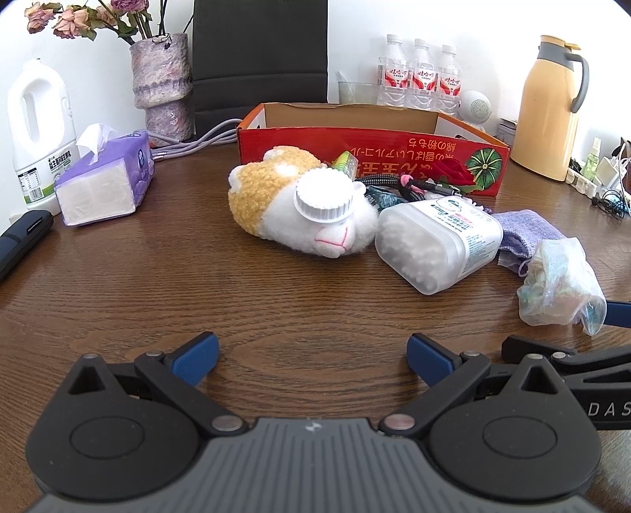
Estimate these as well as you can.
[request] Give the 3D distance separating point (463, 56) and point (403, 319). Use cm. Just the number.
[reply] 66.6
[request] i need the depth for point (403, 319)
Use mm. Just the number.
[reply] 172
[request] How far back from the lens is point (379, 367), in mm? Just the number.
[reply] 145
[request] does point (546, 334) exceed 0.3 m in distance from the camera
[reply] no
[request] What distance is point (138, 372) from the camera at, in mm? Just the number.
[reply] 80
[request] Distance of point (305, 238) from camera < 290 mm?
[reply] yes
